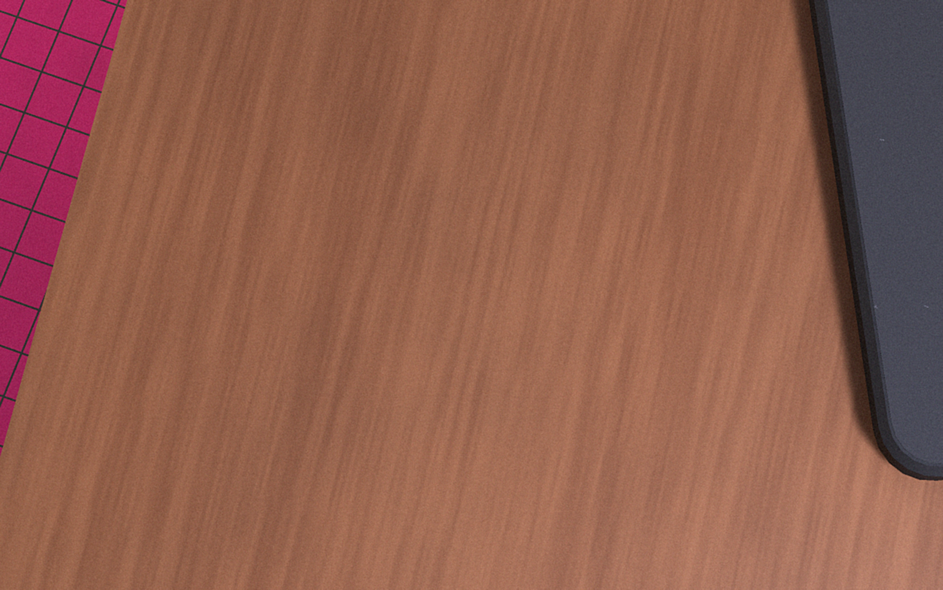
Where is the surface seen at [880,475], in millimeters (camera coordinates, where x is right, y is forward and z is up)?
(71, 373, -31)

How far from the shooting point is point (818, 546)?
0.370 metres

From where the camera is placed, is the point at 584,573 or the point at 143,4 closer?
the point at 584,573

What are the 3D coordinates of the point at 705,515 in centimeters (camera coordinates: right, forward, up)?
(4.0, 37.2, -3.8)

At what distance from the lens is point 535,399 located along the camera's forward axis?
376mm

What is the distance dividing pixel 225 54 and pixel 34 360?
2.57 inches

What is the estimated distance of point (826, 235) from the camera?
38.3cm

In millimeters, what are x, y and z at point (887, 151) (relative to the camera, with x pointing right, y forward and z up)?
(73, 377, 25)

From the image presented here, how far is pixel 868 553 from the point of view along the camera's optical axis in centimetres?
37.0

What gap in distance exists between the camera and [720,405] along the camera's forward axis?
0.376 m

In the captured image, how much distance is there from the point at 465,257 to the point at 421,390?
2.5 cm

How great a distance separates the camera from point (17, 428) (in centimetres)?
37.6

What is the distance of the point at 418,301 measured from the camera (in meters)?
0.381

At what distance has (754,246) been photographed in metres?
0.382

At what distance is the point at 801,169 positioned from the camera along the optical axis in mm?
385

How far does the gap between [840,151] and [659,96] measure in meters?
0.034

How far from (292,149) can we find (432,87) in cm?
2.8

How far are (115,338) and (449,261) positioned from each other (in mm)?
61

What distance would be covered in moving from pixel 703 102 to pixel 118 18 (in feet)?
1.301
